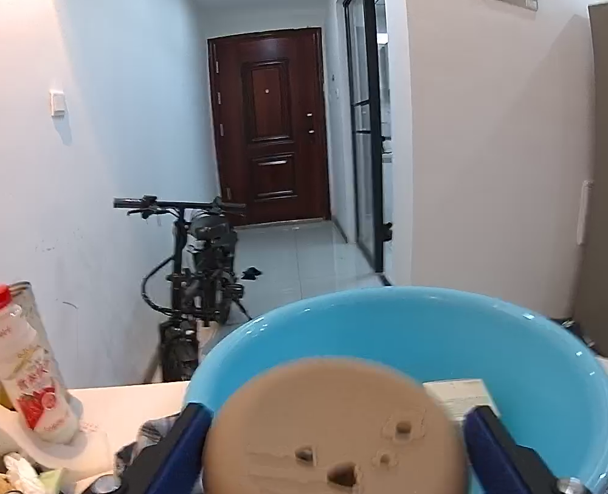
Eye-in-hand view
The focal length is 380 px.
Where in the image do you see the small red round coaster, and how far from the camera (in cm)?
I don't see a small red round coaster.
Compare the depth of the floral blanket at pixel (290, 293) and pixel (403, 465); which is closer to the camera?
I don't see a floral blanket.
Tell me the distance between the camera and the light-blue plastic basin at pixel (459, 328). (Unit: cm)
33.0 centimeters
